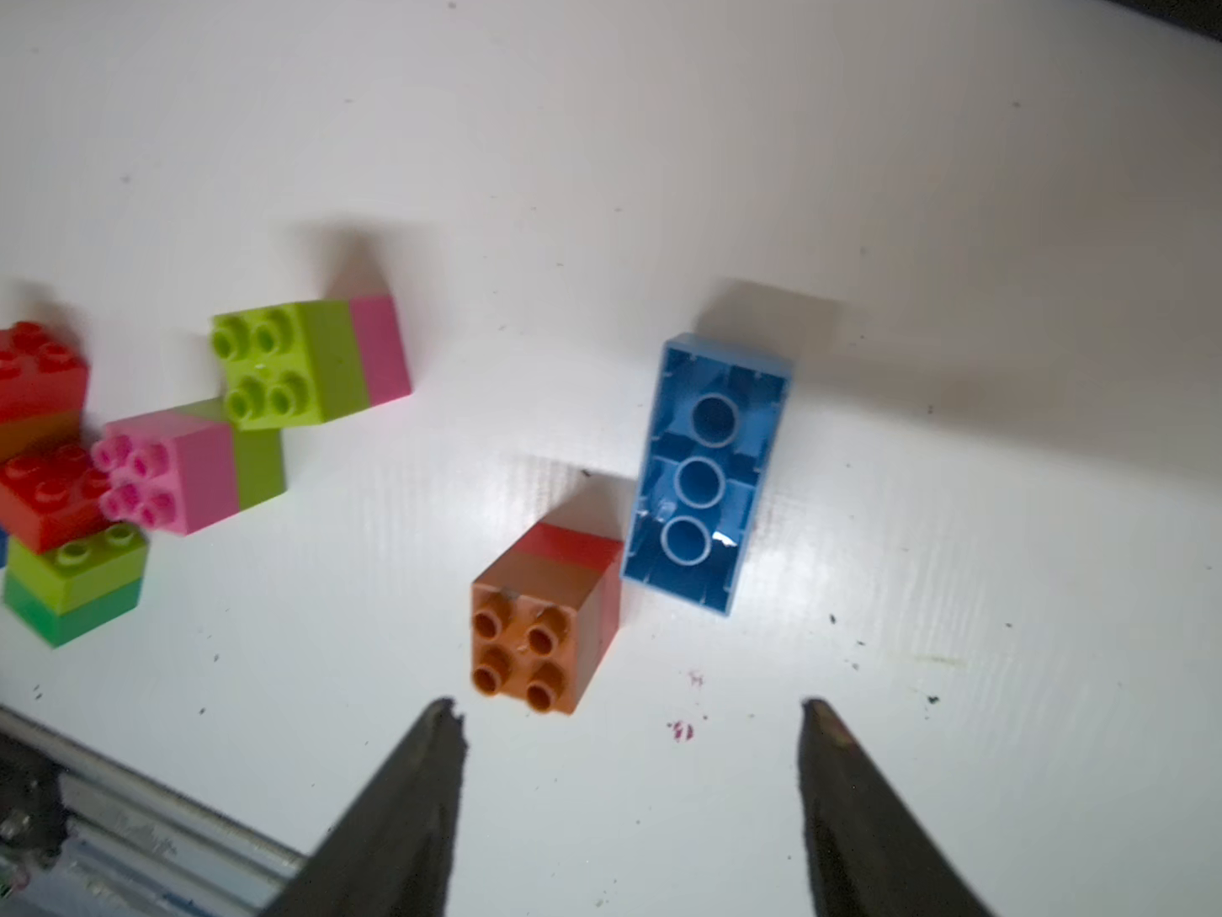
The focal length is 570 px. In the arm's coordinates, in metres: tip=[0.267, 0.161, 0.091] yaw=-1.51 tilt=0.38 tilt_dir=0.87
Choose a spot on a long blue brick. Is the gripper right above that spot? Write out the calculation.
Long blue brick: pixel (707, 475)
Spot straight below the gripper: (690, 584)
Error right in the image ~ 0.004 m
Error up in the image ~ 0.029 m
Image right, in the arm's axes = (cos(yaw), sin(yaw)) = (cos(-1.51), sin(-1.51)) = (0.061, -0.998)
Image up, in the arm's axes = (-sin(yaw), cos(yaw)) = (0.998, 0.061)
Move = error right * image right + error up * image up = 0.004 * (0.061, -0.998) + 0.029 * (0.998, 0.061) = (0.029, -0.002) m
Target = tip + move = (0.267, 0.161) + (0.029, -0.002) = (0.296, 0.159) m
Distance to move = sqrt(0.029**2 + (-0.002)**2) = 0.029 m
Lined up (within 0.02 m)? 0.029 >= 0.02, so no
